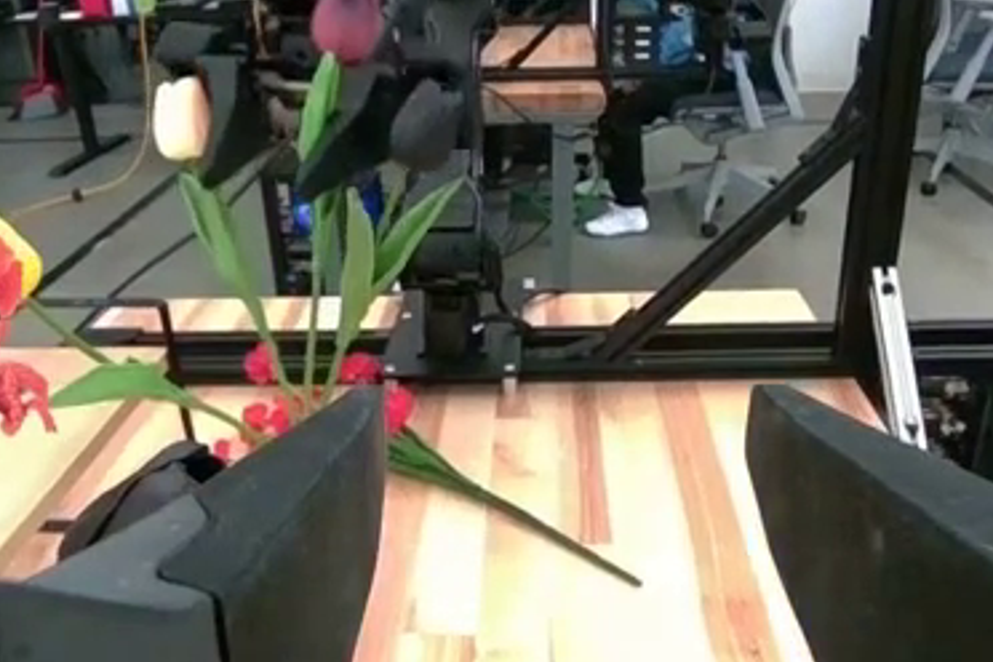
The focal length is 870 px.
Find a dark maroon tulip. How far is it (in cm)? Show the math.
Pixel: (348, 6)
Edges: (315, 0), (382, 19)
Size in the image = √((382 − 315)² + (19 − 0)²) = 70 px
Real size ≈ 3.5 cm
Distance from the camera = focal length × real size / size in the image = 870 × 3.5 / 70 = 43.5 cm
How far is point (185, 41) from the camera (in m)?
0.480
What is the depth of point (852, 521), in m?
0.081
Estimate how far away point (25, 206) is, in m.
3.836
